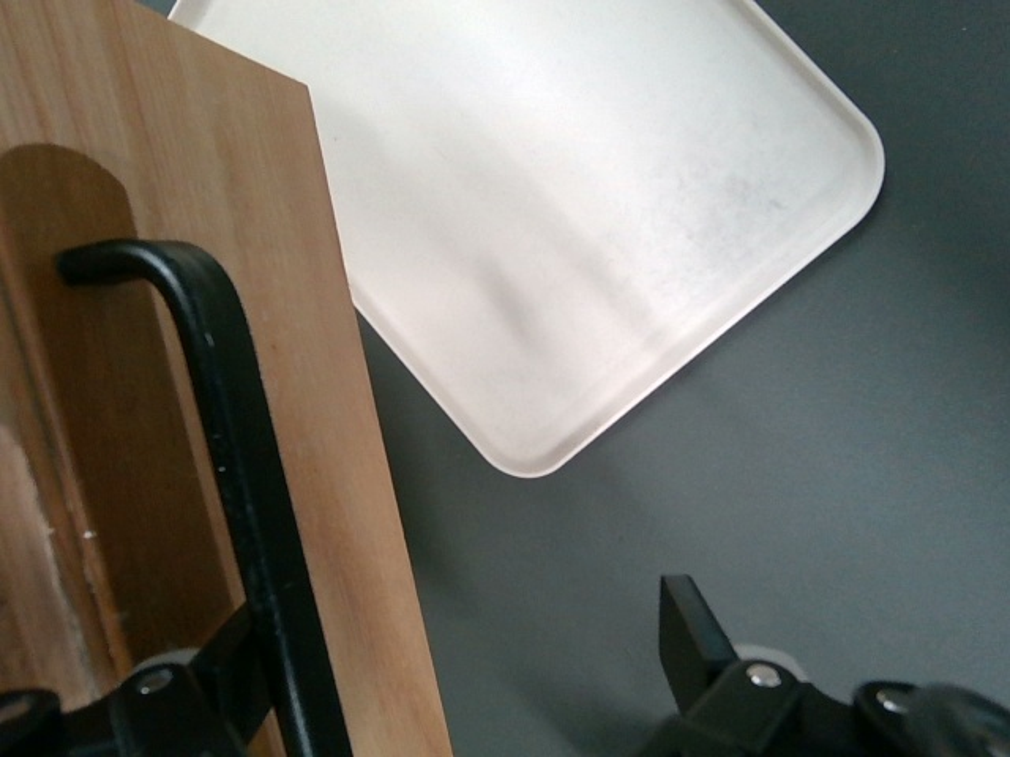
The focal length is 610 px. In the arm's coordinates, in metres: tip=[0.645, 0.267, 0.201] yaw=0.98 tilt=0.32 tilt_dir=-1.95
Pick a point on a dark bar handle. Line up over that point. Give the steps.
Dark bar handle: at (237, 458)
Going straight down, the gripper lands at: (611, 401)
Error right in the image ≈ -0.026 m
Error up in the image ≈ 0.048 m (measured parallel to the ground, though from here the point appears below the landing spot)
Image right, in the arm's axes = (cos(yaw), sin(yaw)) = (cos(0.98), sin(0.98)) = (0.557, 0.830)
Image up, in the arm's axes = (-sin(yaw), cos(yaw)) = (-0.830, 0.557)
Move = error right · image right + error up · image up = -0.026 · (0.557, 0.830) + 0.048 · (-0.830, 0.557) = (-0.054, 0.005) m
New position = tip + move = (0.645, 0.267) + (-0.054, 0.005) = (0.591, 0.272) m
Distance to move = √((-0.054)² + 0.005²) = 0.054 m
Lined up before moving (within 0.02 m)? 0.054 ≥ 0.02, so no
